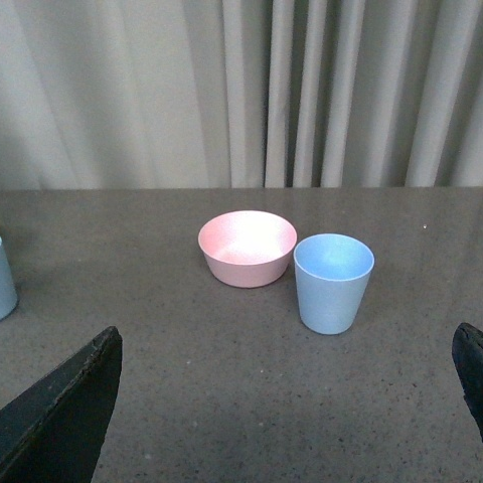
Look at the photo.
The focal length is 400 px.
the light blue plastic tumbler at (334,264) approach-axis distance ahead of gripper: 0.29m.
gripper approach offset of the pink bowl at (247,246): 0.39m.
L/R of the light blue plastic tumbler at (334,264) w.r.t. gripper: Right.
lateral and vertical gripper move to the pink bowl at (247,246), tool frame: Left by 0.02m; down by 0.20m.
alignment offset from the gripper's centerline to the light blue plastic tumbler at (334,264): Right by 0.08m; down by 0.16m.
